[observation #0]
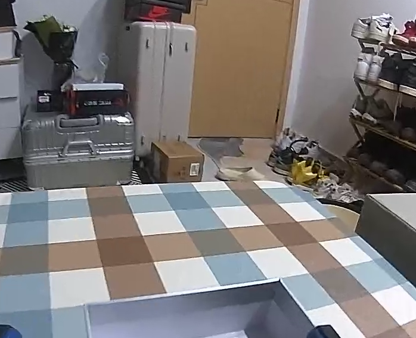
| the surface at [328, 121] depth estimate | 2.3 m |
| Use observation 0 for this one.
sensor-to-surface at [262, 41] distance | 2.4 m |
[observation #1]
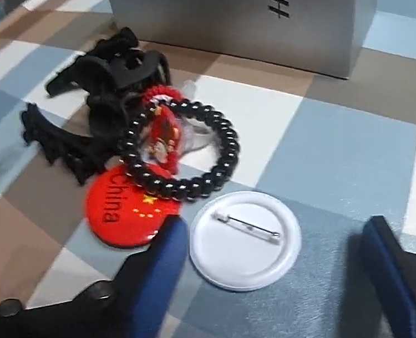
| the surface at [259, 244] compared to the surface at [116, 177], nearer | the surface at [259, 244] |
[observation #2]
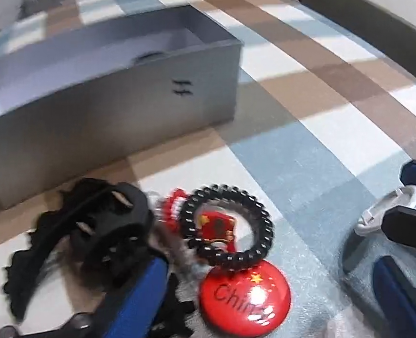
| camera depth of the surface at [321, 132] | 0.2 m |
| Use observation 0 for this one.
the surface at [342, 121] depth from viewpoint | 2.2 m |
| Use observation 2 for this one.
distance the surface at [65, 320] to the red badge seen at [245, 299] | 0.1 m |
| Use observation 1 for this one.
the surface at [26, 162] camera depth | 0.2 m |
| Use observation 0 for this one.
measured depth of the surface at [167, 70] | 1.7 m |
